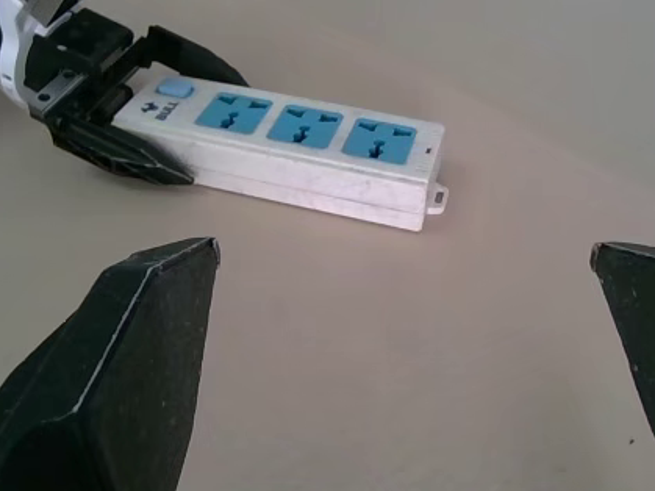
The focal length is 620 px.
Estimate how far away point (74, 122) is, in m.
0.318
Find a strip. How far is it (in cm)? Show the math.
Position in the image: (296, 143)
Edge pixels: (115, 114), (436, 178)
Apparent span = √((436 − 115)² + (178 − 114)²) = 327 px
True span ≈ 17.3 cm
Distance from the camera = focal length × true span ÷ apparent span = 620 × 17.3 ÷ 327 = 32.8 cm
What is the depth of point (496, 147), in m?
0.378
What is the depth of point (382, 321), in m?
0.282
